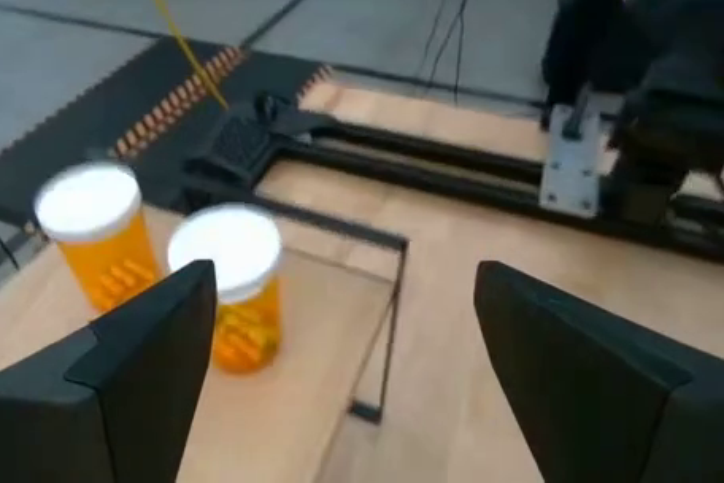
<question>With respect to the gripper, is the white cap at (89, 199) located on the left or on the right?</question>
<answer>left</answer>
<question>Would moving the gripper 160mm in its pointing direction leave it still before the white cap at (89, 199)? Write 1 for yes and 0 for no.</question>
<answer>0</answer>
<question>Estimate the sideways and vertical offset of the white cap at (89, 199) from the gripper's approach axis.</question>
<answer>left 104mm, down 21mm</answer>
